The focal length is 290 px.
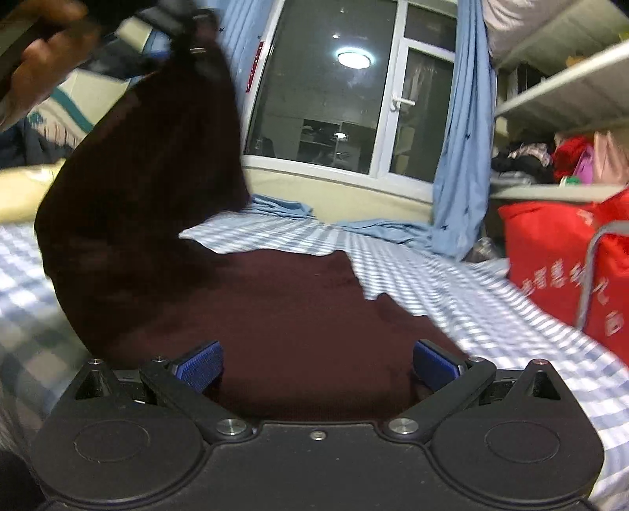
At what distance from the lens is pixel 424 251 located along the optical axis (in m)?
1.124

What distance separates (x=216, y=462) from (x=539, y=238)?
711 mm

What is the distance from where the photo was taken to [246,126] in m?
1.601

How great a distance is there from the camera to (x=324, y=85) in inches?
60.87

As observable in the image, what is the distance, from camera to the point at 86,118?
3.793 feet

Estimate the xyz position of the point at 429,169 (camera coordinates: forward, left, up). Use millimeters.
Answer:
(1566, -655, 596)

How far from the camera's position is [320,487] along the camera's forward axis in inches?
1.55

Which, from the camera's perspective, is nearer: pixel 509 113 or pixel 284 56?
pixel 509 113

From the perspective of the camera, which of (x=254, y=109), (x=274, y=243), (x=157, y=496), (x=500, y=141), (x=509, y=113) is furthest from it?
(x=254, y=109)

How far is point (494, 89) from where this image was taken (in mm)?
1186

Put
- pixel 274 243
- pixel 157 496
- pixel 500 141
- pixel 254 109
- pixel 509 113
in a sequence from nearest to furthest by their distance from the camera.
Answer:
pixel 157 496
pixel 274 243
pixel 509 113
pixel 500 141
pixel 254 109

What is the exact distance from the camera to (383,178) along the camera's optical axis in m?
1.590

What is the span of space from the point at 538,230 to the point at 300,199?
4.106ft

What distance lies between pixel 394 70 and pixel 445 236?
1.100 m

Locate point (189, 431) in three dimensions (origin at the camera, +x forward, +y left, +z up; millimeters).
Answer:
(51, 27, -34)

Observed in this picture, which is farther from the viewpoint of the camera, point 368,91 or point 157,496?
point 368,91

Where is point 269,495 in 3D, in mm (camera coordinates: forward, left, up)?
(37, 8, -37)

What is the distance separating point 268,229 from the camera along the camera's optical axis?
0.957m

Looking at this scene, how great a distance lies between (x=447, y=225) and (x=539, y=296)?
818 millimetres

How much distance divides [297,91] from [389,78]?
1.872 ft

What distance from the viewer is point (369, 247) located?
3.201 feet

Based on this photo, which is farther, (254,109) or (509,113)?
(254,109)

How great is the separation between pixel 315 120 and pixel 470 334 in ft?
5.250
